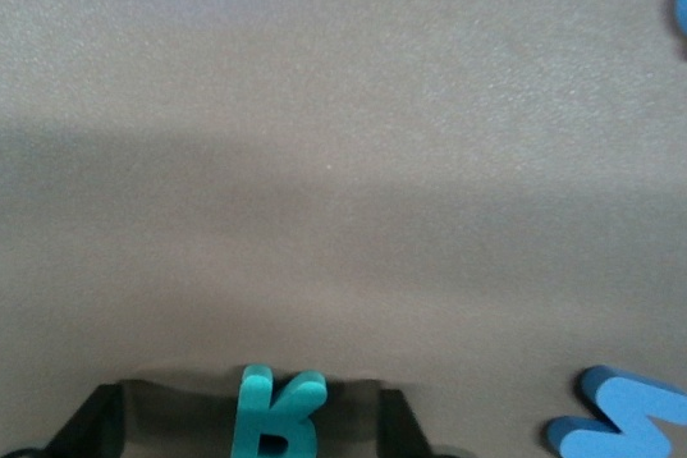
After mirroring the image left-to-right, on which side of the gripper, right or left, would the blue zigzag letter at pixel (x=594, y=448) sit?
Left.
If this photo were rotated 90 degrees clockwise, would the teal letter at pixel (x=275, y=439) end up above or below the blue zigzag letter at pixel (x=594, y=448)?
Above.
